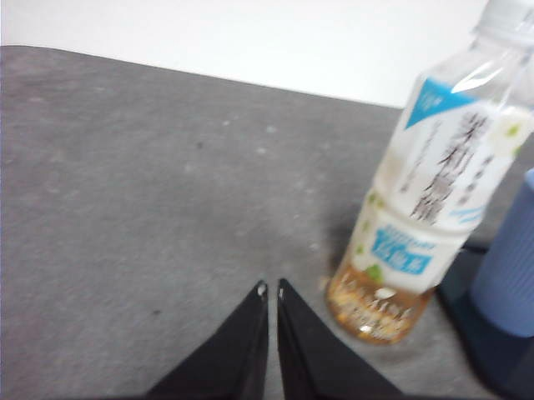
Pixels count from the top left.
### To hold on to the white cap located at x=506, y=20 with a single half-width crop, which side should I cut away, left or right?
left

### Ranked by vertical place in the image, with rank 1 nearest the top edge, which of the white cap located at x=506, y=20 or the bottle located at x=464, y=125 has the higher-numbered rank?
the bottle

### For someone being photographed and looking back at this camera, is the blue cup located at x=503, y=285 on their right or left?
left

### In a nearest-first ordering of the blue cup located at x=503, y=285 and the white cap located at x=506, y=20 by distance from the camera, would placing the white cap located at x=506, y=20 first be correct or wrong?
correct

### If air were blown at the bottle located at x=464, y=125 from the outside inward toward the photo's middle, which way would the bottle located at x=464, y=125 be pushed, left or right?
left

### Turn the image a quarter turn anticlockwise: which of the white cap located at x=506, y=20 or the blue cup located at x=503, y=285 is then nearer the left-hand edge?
the white cap

